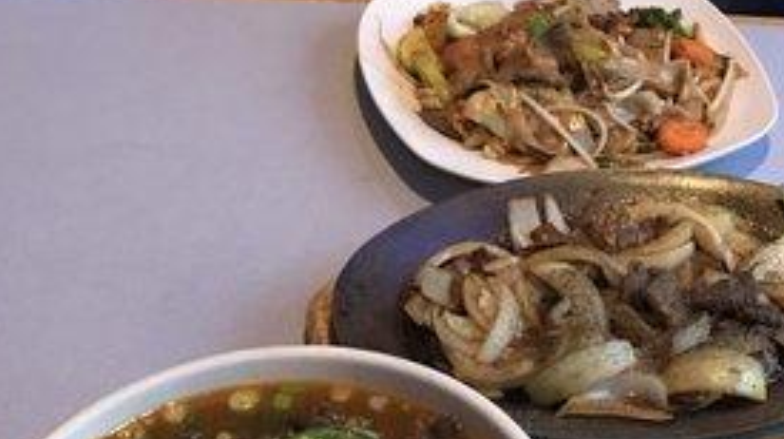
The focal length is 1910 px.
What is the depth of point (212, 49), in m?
1.081
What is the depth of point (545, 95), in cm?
102.6
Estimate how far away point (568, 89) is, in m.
1.040
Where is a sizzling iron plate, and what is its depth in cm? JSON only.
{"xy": [679, 434], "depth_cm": 79.1}
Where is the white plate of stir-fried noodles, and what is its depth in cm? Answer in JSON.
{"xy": [563, 72], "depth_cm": 105.0}
